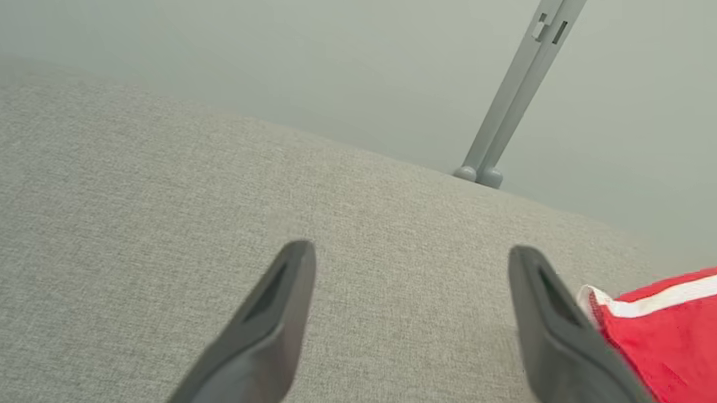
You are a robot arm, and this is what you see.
Farther one, the surface at (609, 45) or the surface at (456, 319)?
The surface at (609, 45), by depth.
Judging by depth only, is the surface at (302, 141) nearer to the viewer than the surface at (526, 119)?
yes
If I'm looking through this camera, how far away is the surface at (327, 196)? A rough figure will do.
14 inches from the camera.
